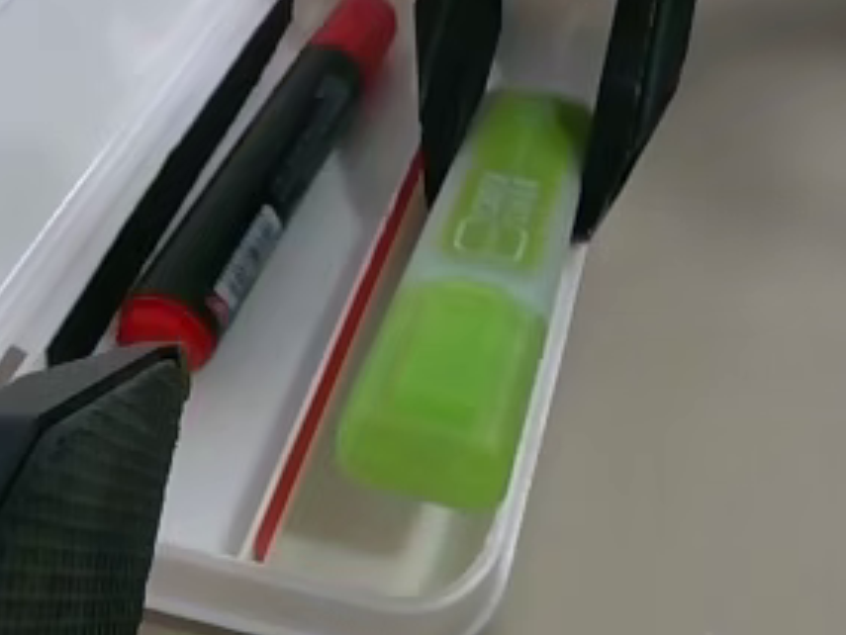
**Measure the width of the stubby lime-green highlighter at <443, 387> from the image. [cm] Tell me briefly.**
The stubby lime-green highlighter at <443, 387> is roughly 2.7 cm across.

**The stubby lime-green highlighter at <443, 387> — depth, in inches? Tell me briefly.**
The z-distance from the camera to the stubby lime-green highlighter at <443, 387> is 7.8 in.

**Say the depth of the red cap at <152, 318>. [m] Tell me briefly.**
The red cap at <152, 318> sits 0.228 m from the camera.

